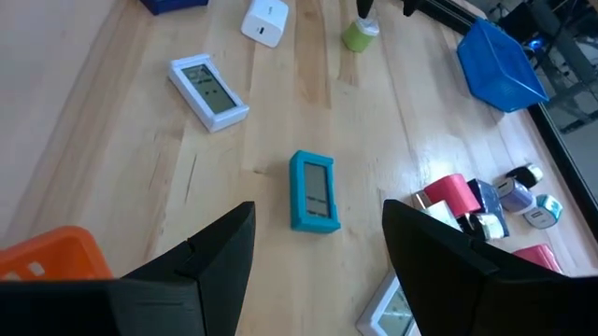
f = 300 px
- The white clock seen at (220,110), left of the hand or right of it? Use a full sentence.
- From the hand's current position, the white clock seen at (220,110) is to the left.
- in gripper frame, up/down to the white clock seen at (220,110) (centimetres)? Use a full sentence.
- In tool coordinates, the vertical delta from the gripper's pointing axis to the white clock seen at (220,110) is 1.3 cm up.
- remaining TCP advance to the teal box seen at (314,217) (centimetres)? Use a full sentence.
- In the gripper's forward direction, the gap from the tips to the teal box measures 10.4 cm.
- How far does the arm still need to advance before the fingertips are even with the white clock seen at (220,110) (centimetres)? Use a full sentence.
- Moving straight along its axis, the tool tip reaches the level of the white clock seen at (220,110) after 14.0 cm.
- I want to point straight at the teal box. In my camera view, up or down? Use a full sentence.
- For pointing at the teal box, the required shift in the wrist image is down.
